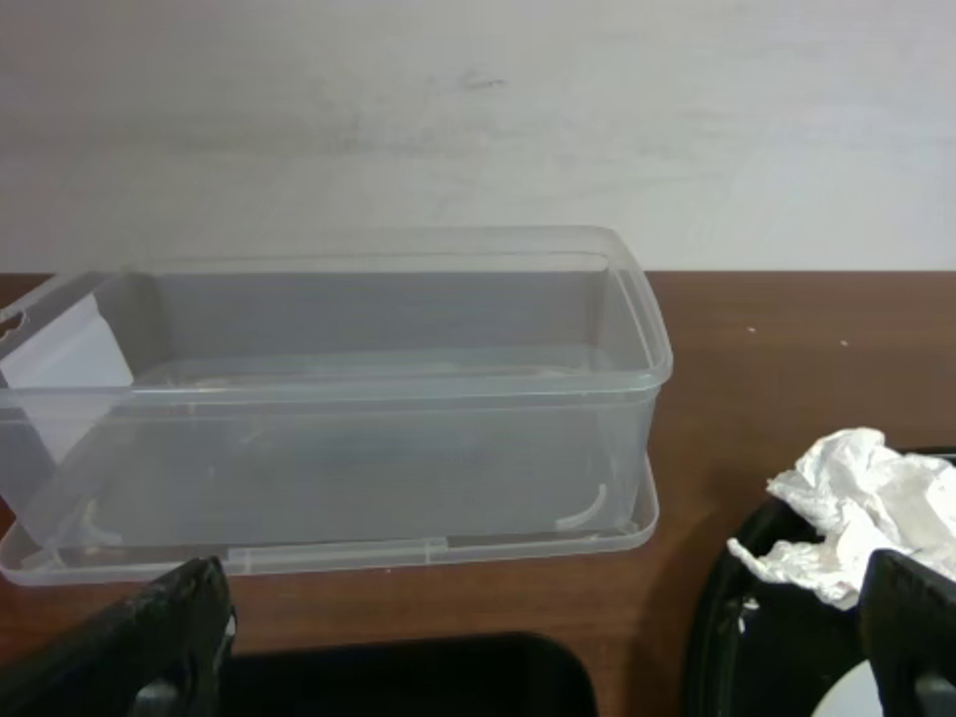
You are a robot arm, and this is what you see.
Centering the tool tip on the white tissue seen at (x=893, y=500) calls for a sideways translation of 0.158m right.
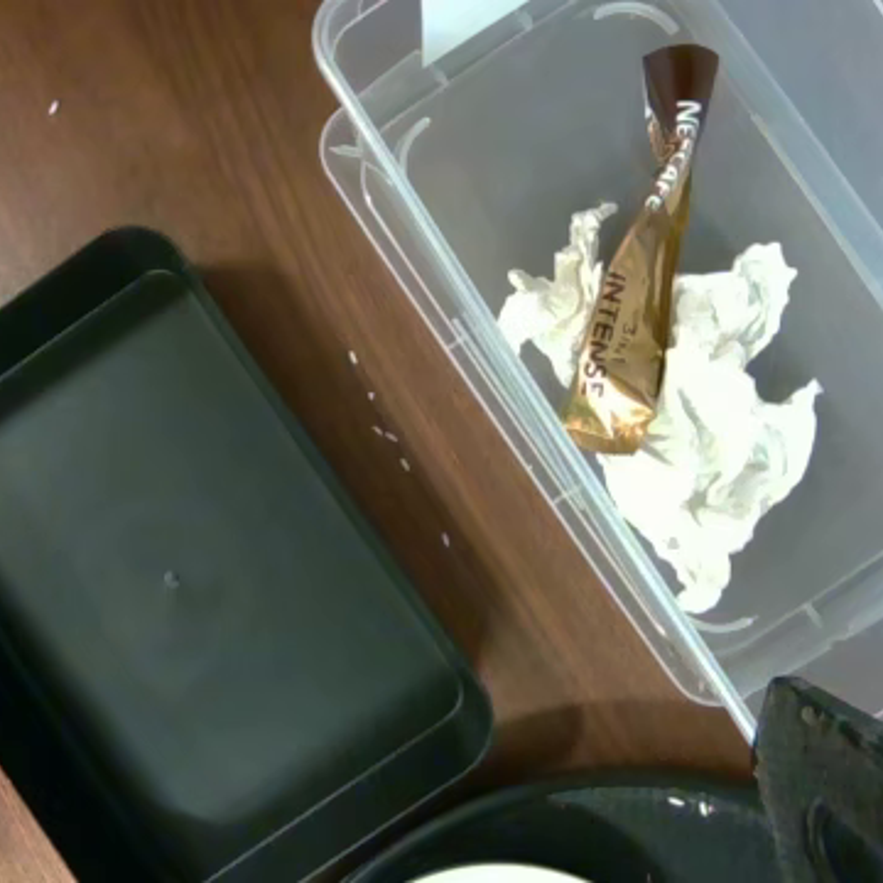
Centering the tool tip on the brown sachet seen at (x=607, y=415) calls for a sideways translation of 0.097m right.
